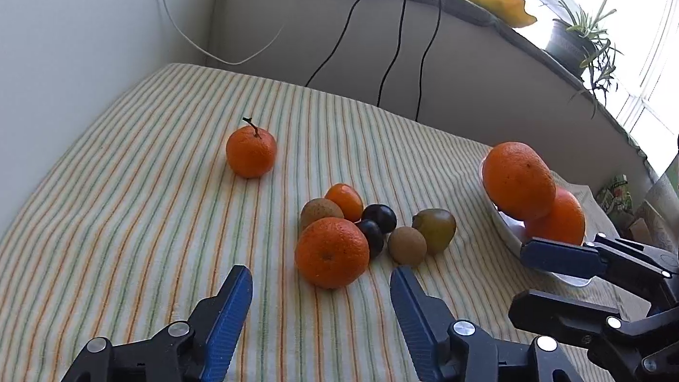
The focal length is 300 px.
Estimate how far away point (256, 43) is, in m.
0.444
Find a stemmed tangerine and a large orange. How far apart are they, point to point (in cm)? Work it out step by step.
Stemmed tangerine: pixel (251, 152), depth ≈ 19.7 cm
Large orange: pixel (517, 181), depth ≈ 19.4 cm
Gap in the image plane ≈ 20.1 cm
Depth gap = 19.7 - 19.4 = 0.3 cm
Total distance = sqrt(gap in the image plane^2 + depth gap^2) = sqrt(20.1^2 + 0.3^2) = 20.1 cm
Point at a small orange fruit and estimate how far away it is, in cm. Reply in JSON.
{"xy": [346, 201], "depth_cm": 19.9}
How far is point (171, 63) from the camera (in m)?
0.331
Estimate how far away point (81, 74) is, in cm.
16.4
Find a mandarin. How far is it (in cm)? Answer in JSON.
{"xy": [332, 253], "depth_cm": 14.8}
